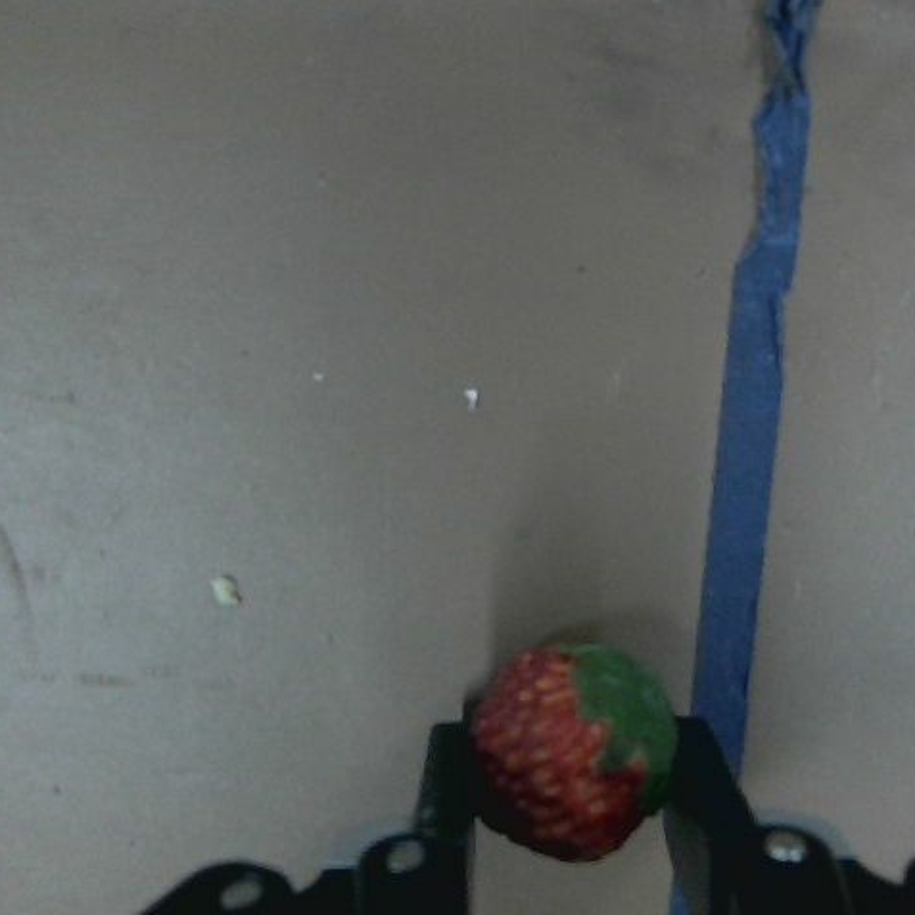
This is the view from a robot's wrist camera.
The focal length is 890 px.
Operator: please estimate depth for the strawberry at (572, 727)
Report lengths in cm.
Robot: about 13.9 centimeters
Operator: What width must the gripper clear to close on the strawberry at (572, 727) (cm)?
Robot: about 3.2 centimeters
